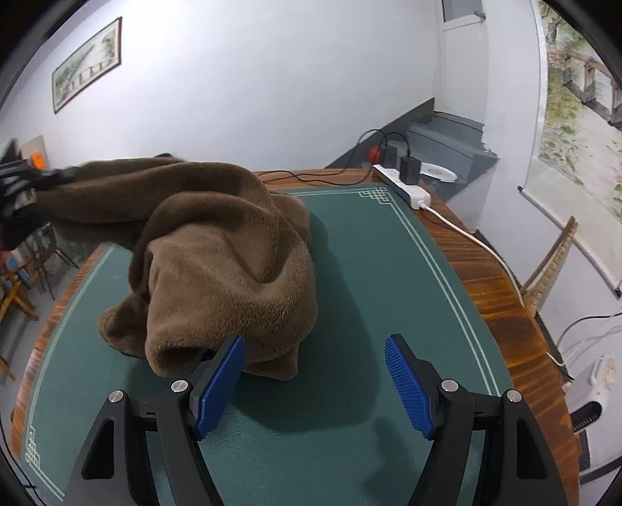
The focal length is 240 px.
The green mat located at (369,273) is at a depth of 34.3cm.
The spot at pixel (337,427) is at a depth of 18.5cm.
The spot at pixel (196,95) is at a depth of 136.3cm.
